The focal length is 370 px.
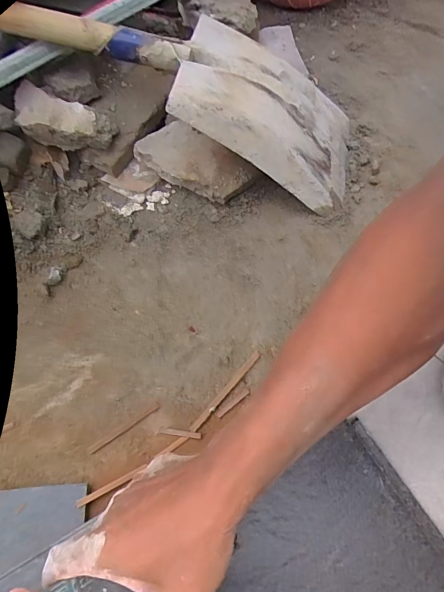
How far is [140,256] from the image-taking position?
0.543 meters

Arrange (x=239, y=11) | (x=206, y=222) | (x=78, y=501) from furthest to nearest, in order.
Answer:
1. (x=239, y=11)
2. (x=206, y=222)
3. (x=78, y=501)

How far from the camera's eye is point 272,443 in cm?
22.0

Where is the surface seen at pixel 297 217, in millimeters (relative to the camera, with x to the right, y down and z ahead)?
(117, -122, 572)

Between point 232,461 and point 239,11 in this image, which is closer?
point 232,461

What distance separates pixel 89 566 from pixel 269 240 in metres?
0.434

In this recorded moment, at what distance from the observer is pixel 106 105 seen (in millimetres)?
576

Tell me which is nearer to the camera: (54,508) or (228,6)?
(54,508)

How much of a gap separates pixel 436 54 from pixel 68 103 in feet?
2.352

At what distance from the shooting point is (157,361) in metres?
0.487

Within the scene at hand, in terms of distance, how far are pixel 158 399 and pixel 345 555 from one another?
25.8cm

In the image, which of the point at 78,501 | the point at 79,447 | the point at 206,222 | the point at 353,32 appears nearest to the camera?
the point at 78,501

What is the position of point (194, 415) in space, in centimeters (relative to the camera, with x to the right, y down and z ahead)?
(-3.4, 14.8, 45.6)

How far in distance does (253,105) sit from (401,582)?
0.542m

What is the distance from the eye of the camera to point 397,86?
0.704 meters

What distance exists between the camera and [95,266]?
0.544 metres

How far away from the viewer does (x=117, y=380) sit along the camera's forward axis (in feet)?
1.576

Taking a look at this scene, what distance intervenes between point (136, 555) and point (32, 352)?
0.350m

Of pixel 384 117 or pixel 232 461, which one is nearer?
pixel 232 461

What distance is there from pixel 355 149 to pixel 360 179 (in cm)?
6.6

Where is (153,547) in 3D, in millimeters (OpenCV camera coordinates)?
(-41, 150, 219)

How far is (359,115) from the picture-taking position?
2.201ft

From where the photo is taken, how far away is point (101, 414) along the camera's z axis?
1.521 ft
